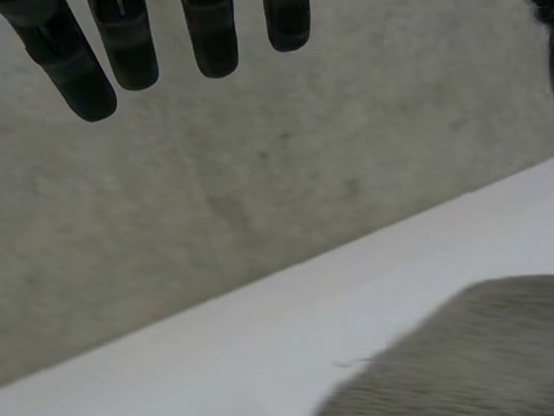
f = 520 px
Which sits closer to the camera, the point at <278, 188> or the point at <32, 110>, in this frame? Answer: The point at <32, 110>
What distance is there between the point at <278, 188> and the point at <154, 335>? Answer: 24.4 cm
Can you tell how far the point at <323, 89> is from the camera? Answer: 71.3 cm
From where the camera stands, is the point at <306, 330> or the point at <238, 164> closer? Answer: The point at <306, 330>
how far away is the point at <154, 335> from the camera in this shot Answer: 58.7 cm
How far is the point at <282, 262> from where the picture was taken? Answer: 69.4 cm
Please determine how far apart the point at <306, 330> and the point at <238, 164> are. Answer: 27.4 cm
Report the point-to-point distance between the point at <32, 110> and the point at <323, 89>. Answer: 35.6 cm
